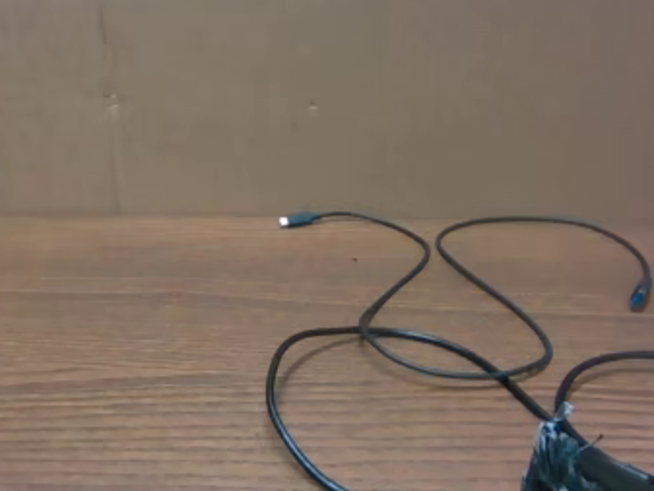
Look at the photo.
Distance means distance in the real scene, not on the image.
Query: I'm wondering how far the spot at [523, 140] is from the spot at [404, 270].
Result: Approximately 7.1 inches
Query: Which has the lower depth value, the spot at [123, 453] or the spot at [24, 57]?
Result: The spot at [123, 453]
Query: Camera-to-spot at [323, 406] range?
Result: Approximately 15.2 inches
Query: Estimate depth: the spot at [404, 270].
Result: Approximately 21.5 inches
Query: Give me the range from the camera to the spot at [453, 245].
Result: Approximately 23.3 inches
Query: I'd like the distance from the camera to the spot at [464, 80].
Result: Approximately 23.3 inches
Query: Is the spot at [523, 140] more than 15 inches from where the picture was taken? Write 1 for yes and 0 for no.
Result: 1
